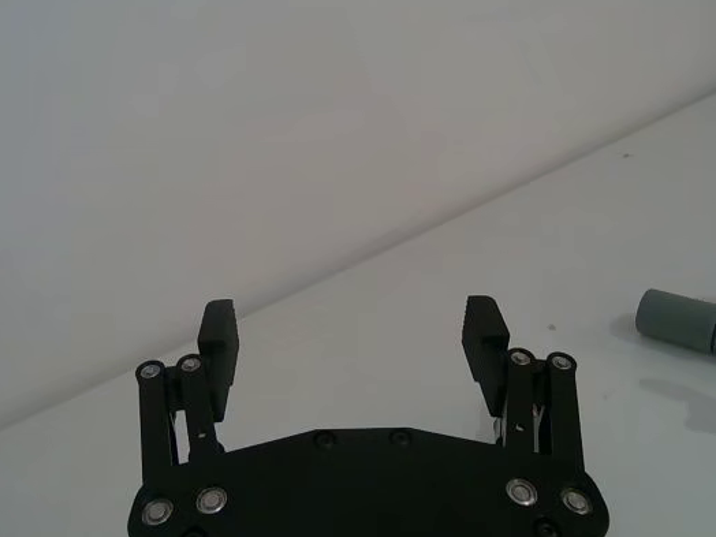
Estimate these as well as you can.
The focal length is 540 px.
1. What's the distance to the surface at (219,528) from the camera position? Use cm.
Estimated at 9.4 cm.
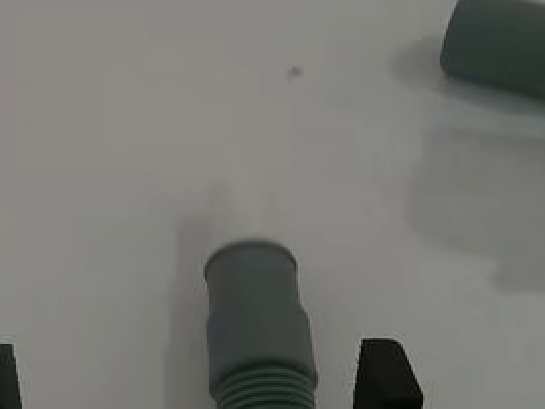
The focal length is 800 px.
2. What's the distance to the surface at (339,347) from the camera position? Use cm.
Estimated at 21.3 cm.
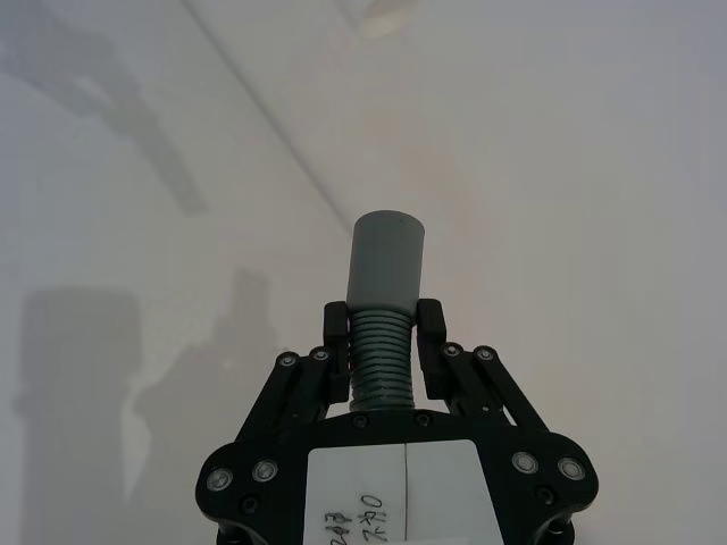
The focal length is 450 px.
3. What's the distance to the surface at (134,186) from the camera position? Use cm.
Estimated at 27.4 cm.
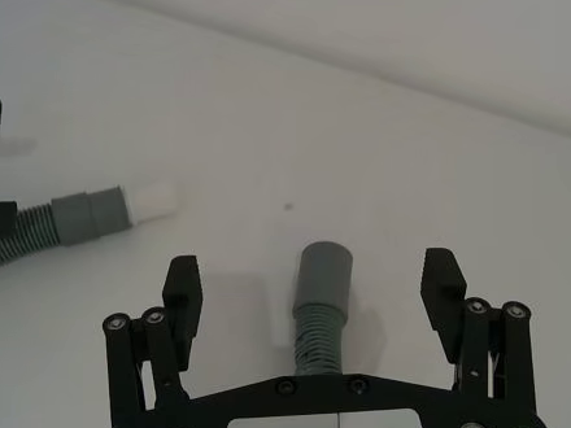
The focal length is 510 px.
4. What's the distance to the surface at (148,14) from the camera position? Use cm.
Estimated at 46.0 cm.
